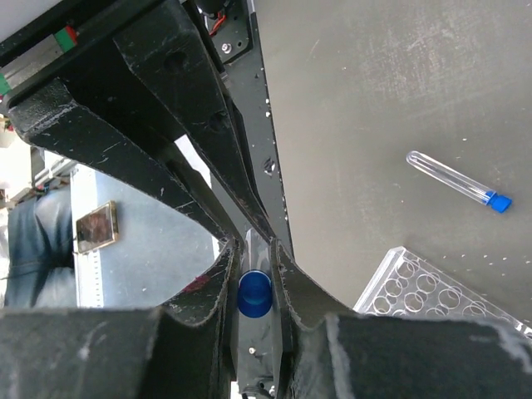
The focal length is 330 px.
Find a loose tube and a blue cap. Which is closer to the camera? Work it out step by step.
Loose tube: at (457, 180), depth: about 27.5 cm
Blue cap: at (255, 293), depth: about 11.0 cm
Comparison: 11.0 < 27.5
Closer to the camera: blue cap
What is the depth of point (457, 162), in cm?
27.7
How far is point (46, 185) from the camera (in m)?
0.842
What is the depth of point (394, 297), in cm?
27.5
